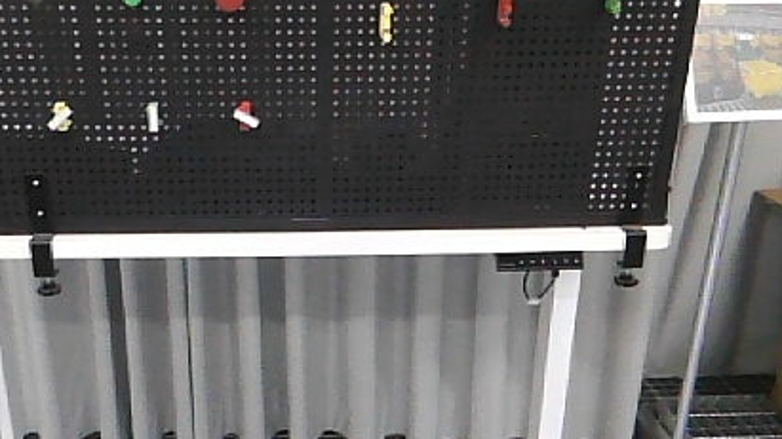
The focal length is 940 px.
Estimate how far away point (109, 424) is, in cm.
232.6
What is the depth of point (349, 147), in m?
1.337
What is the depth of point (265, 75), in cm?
128.2
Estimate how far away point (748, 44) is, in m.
1.535
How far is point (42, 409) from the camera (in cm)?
231.8
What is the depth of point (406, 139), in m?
1.333
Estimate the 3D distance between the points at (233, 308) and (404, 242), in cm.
92.9
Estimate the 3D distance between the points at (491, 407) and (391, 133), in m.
1.073
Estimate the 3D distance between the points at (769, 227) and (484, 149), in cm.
128.4
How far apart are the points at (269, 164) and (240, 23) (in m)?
0.192
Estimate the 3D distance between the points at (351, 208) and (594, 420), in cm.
122.6
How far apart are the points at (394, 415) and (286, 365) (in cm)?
30.6
